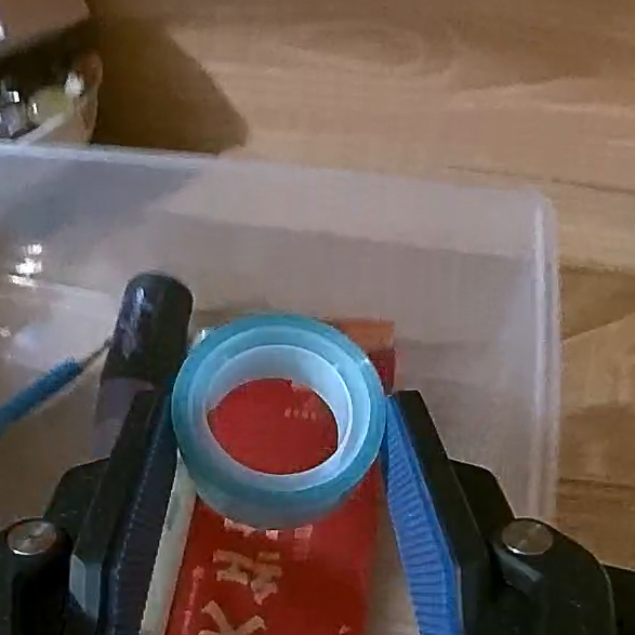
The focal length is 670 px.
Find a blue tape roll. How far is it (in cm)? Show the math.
Location: (304, 352)
Opposite edges: (278, 315), (278, 527)
Size in pixels = 527 − 315 = 212 px
Real size ≈ 4.0 cm
Depth = focal length × real size / size in pixels = 670 × 4.0 / 212 = 12.6 cm
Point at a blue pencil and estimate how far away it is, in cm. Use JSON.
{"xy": [45, 386], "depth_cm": 23.1}
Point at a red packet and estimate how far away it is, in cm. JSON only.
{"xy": [268, 616], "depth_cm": 16.6}
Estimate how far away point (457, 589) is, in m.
0.068
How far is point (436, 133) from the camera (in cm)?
31.0
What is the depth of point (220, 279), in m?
0.246
